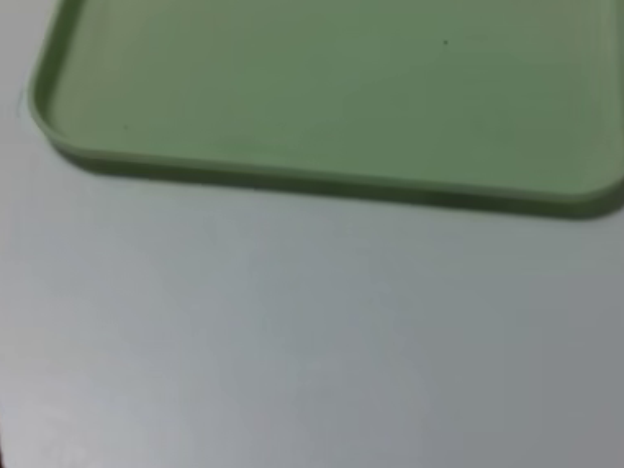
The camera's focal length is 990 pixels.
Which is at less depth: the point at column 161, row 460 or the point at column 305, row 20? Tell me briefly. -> The point at column 161, row 460, by the look of it.
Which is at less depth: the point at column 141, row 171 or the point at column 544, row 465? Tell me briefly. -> The point at column 544, row 465, by the look of it.
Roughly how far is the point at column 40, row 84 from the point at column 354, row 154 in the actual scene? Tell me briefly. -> About 14.4 cm.
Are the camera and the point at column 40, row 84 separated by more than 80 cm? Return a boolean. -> false
